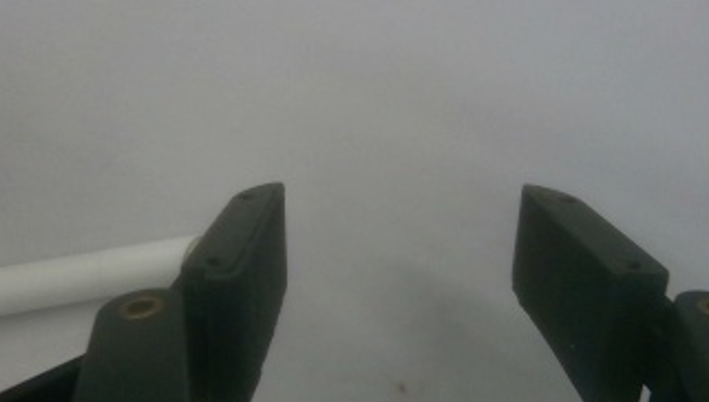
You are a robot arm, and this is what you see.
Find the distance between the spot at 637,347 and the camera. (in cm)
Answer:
about 6.9 cm
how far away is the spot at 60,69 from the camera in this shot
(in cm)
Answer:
about 16.9 cm
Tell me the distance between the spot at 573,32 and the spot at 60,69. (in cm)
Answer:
about 18.7 cm
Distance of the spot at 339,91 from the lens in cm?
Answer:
about 16.4 cm
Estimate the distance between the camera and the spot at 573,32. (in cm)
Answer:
about 17.6 cm
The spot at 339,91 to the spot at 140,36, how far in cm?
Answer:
about 7.9 cm
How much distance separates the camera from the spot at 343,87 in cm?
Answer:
about 16.5 cm
